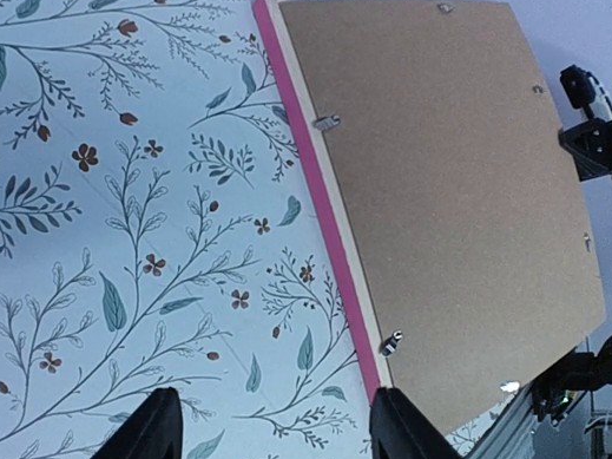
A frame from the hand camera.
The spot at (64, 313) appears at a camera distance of 195 millimeters.
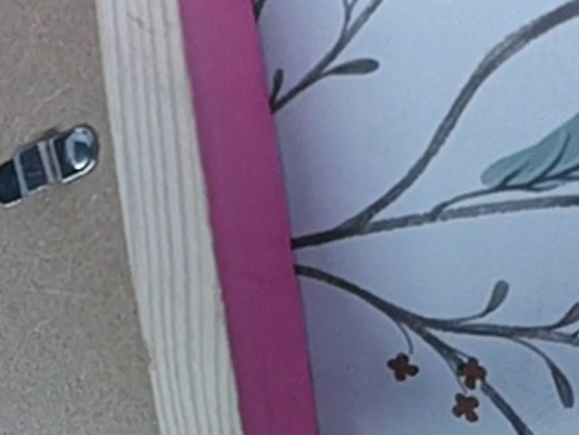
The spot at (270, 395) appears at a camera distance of 85 millimeters.
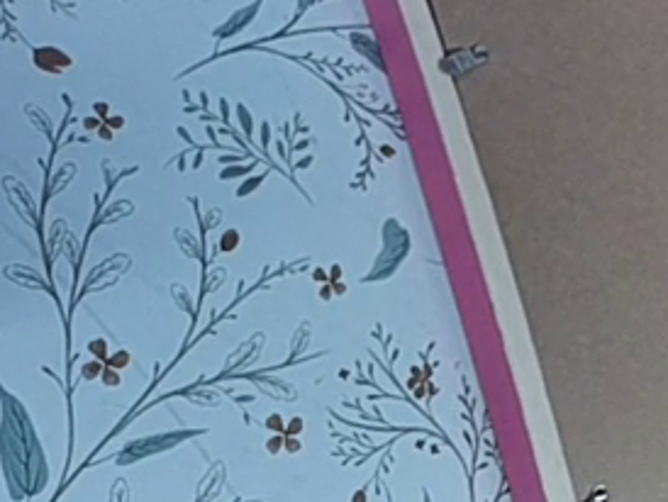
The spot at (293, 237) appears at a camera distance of 280 millimeters.
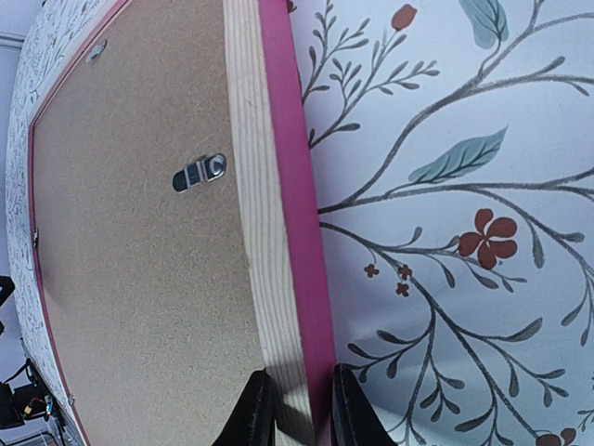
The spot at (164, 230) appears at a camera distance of 121 millimeters.
